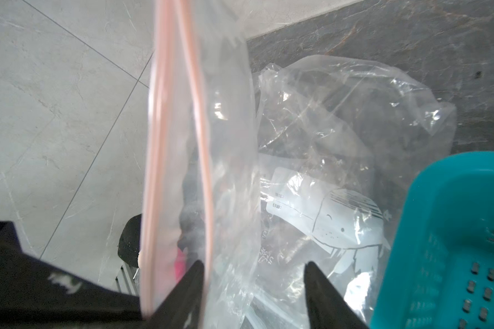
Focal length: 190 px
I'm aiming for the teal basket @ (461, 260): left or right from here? Right
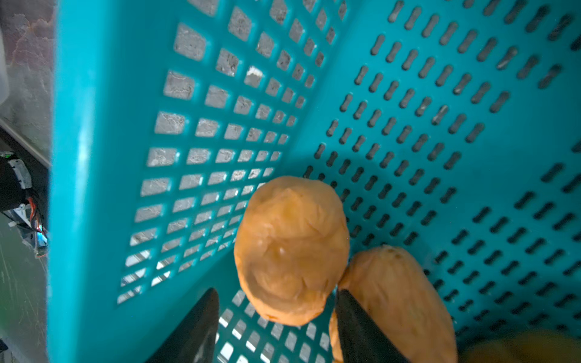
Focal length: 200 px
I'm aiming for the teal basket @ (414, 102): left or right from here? Right
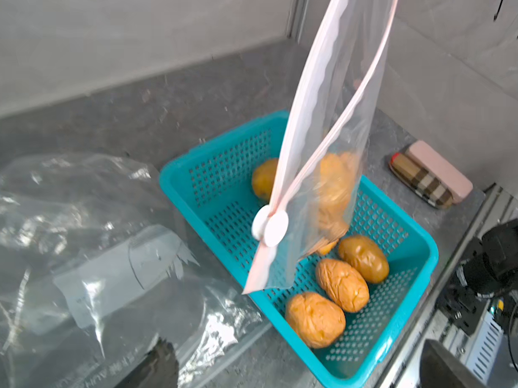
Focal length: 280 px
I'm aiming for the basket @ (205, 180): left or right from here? Left
